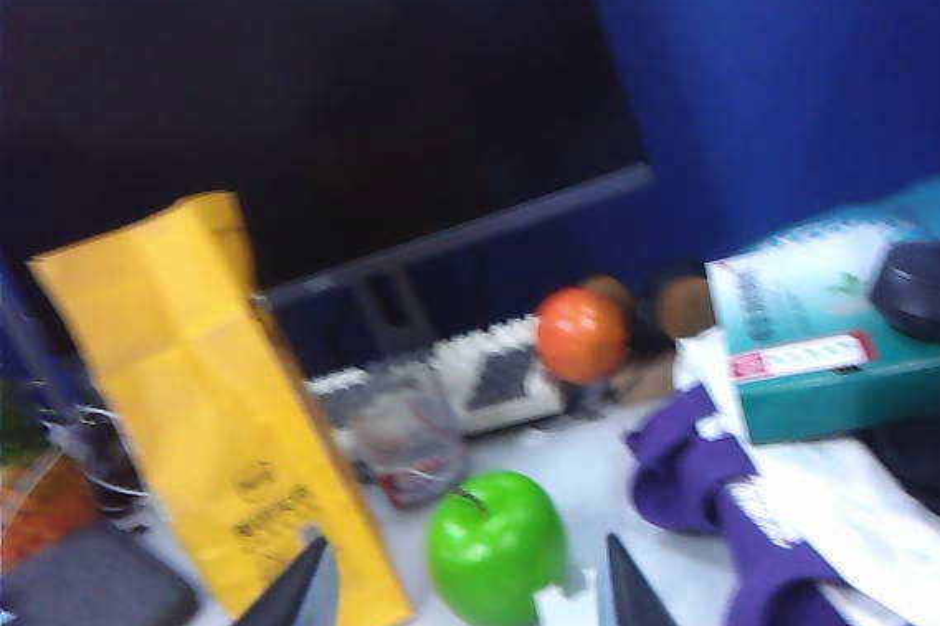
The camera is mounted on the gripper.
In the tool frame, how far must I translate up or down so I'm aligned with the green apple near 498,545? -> 26.0 centimeters down
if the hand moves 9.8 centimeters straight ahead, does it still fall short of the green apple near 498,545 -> yes
